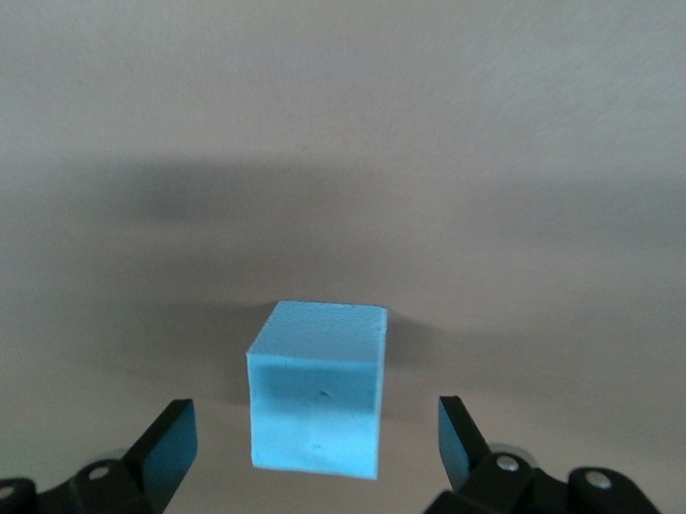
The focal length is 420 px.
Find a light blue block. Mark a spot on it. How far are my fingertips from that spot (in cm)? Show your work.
Where the fingertips would meet: pixel (318, 409), depth ≈ 16.4 cm
Light blue block: pixel (316, 391), depth ≈ 16.8 cm
Ahead = object depth - fingertip depth = 16.8 - 16.4 = 0.4 cm
Right of the fingertips ≈ -0.1 cm
Down from the fingertips ≈ -0.6 cm
Straight-line distance = √(ahead² + right² + down²) = √(0.4² + (-0.1)² + (-0.6)²) = 0.7 cm
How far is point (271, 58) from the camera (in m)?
0.195
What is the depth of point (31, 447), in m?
0.290
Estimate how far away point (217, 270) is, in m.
0.231
